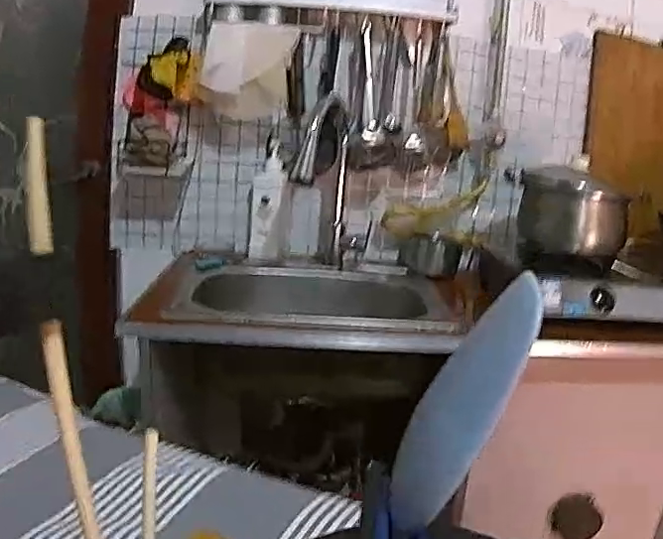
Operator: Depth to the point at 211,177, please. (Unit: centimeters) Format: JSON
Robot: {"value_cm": 149.0}
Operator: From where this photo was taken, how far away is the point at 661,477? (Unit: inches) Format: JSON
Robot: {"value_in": 46.2}
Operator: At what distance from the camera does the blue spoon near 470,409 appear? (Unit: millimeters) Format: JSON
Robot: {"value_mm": 96}
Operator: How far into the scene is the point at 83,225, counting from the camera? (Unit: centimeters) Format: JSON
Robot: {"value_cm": 151.0}
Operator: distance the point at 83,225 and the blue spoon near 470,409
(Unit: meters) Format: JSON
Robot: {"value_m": 1.573}
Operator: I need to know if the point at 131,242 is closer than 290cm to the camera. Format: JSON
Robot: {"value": true}
